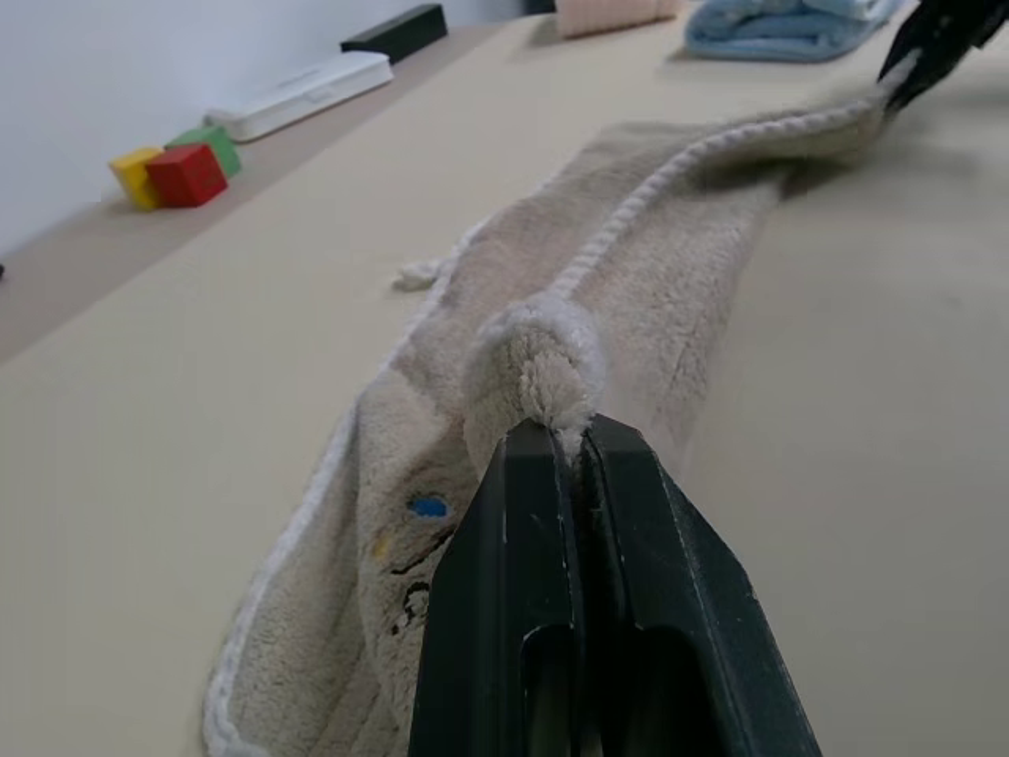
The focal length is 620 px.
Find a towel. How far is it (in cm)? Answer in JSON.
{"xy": [744, 30], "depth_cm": 51.8}
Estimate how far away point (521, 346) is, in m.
0.097
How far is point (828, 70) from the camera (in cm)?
46.2
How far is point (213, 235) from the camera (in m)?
0.446
